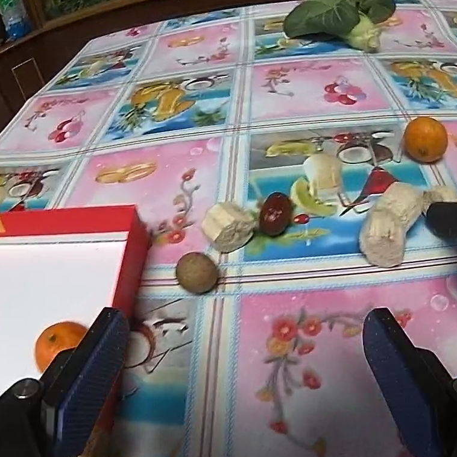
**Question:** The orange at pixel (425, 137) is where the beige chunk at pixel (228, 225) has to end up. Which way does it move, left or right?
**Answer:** right

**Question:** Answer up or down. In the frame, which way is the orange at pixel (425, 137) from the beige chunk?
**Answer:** up

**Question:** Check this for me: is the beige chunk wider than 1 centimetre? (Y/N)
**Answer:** Y

